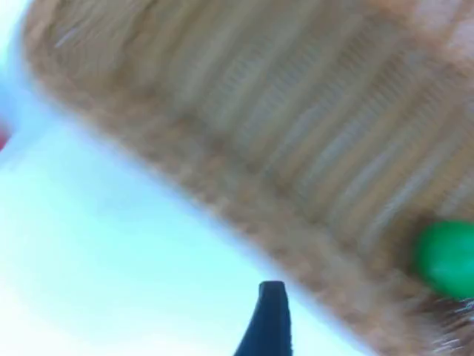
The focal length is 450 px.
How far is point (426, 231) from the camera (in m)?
0.272
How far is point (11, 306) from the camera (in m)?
0.283
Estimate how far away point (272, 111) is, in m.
0.277
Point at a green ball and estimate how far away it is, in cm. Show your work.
Pixel: (443, 256)
Opposite edges: (443, 221), (443, 294)
Span in pixels = 294 - 221 = 73 px
Physical span ~ 4.2 cm
Distance from the camera = focal length * physical span / span in pixels = 450 * 4.2 / 73 = 25.9 cm
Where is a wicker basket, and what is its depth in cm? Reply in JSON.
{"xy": [312, 120], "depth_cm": 27.7}
